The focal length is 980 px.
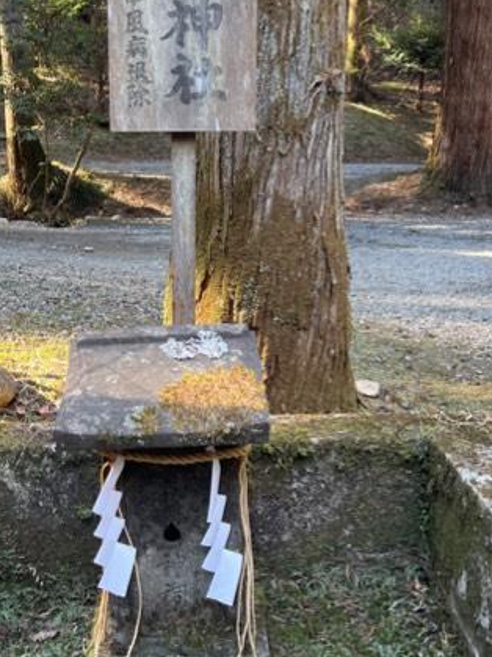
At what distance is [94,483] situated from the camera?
2799 millimetres

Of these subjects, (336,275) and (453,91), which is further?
(453,91)

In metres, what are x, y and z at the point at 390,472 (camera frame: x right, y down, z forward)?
(0.41, 0.41, 2.89)

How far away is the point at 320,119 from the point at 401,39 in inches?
657

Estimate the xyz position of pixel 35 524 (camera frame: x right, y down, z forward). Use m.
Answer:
(-0.61, 0.57, 2.82)

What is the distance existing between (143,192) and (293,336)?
10088 millimetres

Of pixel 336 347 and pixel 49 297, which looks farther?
pixel 49 297

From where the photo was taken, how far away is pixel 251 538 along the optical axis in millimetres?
2864

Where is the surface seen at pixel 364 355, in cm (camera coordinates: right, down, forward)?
(62, 14, 527)

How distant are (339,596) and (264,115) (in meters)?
1.60

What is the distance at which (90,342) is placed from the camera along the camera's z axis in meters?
2.56

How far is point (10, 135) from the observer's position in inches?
459

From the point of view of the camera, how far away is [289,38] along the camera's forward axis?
3.34 m

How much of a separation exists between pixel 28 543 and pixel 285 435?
31.8 inches

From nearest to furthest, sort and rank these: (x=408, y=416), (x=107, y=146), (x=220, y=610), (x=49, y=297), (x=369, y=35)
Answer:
(x=220, y=610), (x=408, y=416), (x=49, y=297), (x=107, y=146), (x=369, y=35)

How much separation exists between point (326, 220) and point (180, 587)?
5.08 ft

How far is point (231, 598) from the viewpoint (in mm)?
2353

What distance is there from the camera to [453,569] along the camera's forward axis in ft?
8.86

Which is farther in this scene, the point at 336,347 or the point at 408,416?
the point at 336,347

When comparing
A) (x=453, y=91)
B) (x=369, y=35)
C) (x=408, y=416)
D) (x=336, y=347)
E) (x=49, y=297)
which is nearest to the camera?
(x=408, y=416)

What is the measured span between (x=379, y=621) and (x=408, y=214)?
988 cm

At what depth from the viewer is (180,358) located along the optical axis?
246 cm

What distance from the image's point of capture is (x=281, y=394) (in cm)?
364
